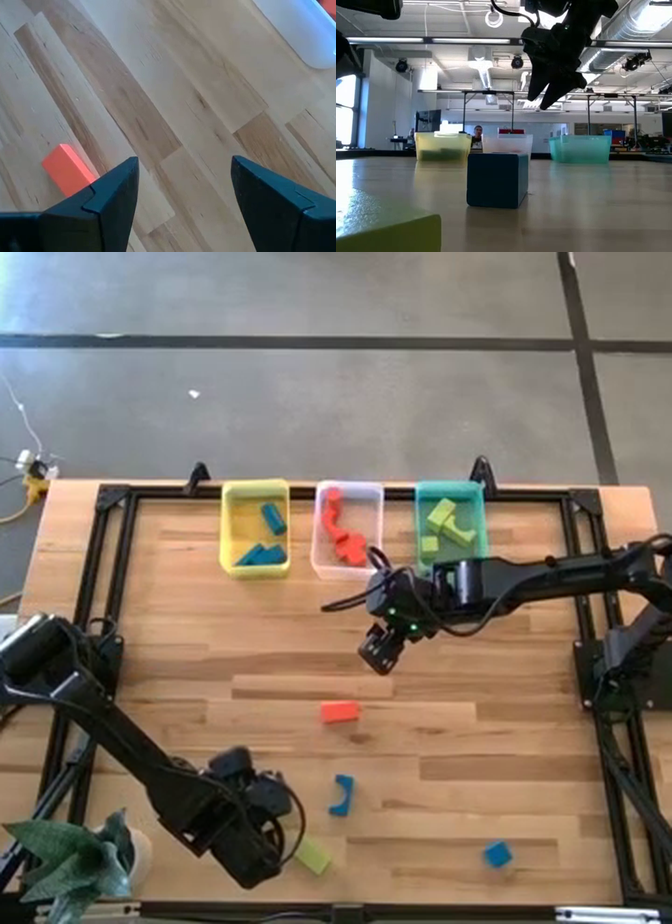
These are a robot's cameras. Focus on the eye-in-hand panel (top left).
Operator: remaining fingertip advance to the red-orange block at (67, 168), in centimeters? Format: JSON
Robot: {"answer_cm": 9.9}
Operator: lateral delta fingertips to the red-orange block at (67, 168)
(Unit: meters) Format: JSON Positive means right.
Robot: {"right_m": -0.108}
